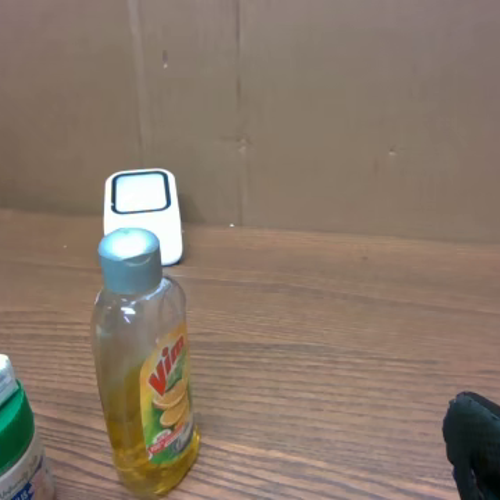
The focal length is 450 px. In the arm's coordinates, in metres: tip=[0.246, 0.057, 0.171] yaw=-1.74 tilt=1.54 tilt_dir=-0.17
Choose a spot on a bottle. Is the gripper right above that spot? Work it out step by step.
Bottle: pixel (140, 339)
Where the gripper would land: below the image
Error right in the image ~ -0.050 m
Error up in the image ~ 0.118 m
Image right, in the arm's axes = (cos(yaw), sin(yaw)) = (cos(-1.74), sin(-1.74)) = (-0.168, -0.986)
Image up, in the arm's axes = (-sin(yaw), cos(yaw)) = (0.986, -0.168)
Move = error right * image right + error up * image up = -0.050 * (-0.168, -0.986) + 0.118 * (0.986, -0.168) = (0.125, 0.029) m
Goal = tip + move = (0.246, 0.057) + (0.125, 0.029) = (0.371, 0.086) m
Distance to move = sqrt(0.125**2 + 0.029**2) = 0.128 m
Lined up (within 0.02 m)? 0.128 >= 0.02, so no
